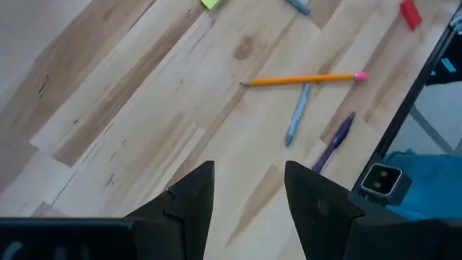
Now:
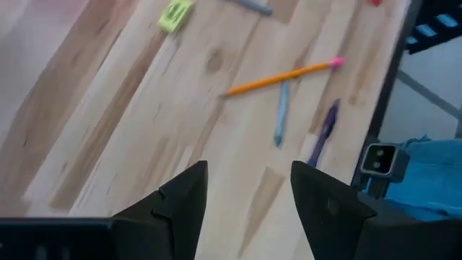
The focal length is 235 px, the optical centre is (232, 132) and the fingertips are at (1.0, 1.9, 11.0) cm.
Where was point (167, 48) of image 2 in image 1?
[201, 23]
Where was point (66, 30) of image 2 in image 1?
out of view
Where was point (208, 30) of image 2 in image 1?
[245, 15]
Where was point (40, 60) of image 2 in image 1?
[73, 7]
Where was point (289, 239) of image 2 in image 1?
[280, 236]
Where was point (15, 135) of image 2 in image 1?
[34, 77]
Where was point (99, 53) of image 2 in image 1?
[134, 13]
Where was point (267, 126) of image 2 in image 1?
[280, 125]
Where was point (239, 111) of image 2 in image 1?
[257, 103]
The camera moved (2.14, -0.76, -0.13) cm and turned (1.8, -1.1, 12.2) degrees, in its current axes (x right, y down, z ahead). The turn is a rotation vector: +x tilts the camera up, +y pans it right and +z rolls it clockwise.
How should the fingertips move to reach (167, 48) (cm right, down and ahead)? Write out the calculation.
In image 1: (201, 23)
Lens distortion: small
Without the rotation = (201, 23) rotated by (-1.8, 1.1, -12.2) degrees = (185, 40)
Disparity in x = 185 − 167 = 18 px
Pixels from centre = 185 − 232 = -47 px
Depth = (focal length × move right − pixels from centre × move ahead) / disparity = (235 × 2.14 − (-47) × (-0.13)) / 18 = (502.9 − 6.11) / 18 = 496.79 / 18 = 27.6 cm
Right of the camera = (x − centre x) × depth / focal length = (167 − 232) × 27.6 / 235 = -7.6 cm
Down from the camera = (y − centre y) × depth / focal length = (48 − 132) × 27.6 / 235 = -9.9 cm
From the fingertips = (right, down, depth) − fingertips = (-7.6, -9.9, 27.6) − (1.0, 1.9, 11.0) = (-8.6, -11.8, 16.6) cm
Between the fingers? no
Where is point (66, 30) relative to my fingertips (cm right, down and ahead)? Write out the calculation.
In image 1: out of view, so can't triangulate
Depth ≈ 24.6 cm
Right of the camera ≈ -17.7 cm
Down from the camera ≈ -10.8 cm
From the fingertips = (right, down, depth) − fingertips = (-17.7, -10.8, 24.6) − (1.0, 1.9, 11.0) = (-18.7, -12.7, 13.6) cm
Between the fingers? no
